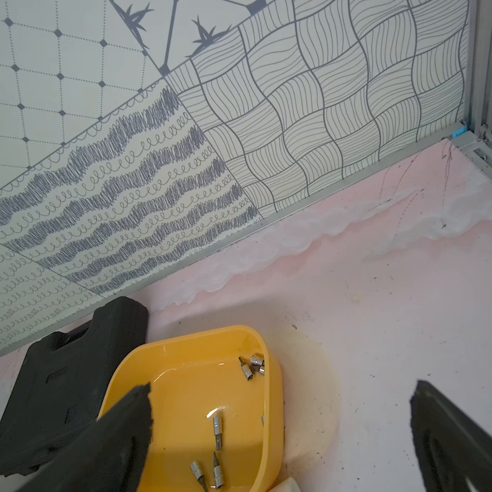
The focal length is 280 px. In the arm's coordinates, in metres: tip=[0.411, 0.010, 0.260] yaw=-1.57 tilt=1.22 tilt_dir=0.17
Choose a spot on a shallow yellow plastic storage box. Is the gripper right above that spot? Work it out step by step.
Shallow yellow plastic storage box: at (189, 367)
Where the gripper would land: (385, 461)
Error right in the image ≈ -0.251 m
Error up in the image ≈ 0.108 m
Image right, in the arm's axes = (cos(yaw), sin(yaw)) = (cos(-1.57), sin(-1.57)) = (0.001, -1.000)
Image up, in the arm's axes = (-sin(yaw), cos(yaw)) = (1.000, 0.001)
Move = error right · image right + error up · image up = -0.251 · (0.001, -1.000) + 0.108 · (1.000, 0.001) = (0.108, 0.251) m
Target = tip + move = (0.411, 0.010) + (0.108, 0.251) = (0.519, 0.261) m
Length of the move = √(0.108² + 0.251²) = 0.273 m
Lined up (within 0.02 m)? 0.273 ≥ 0.02, so no
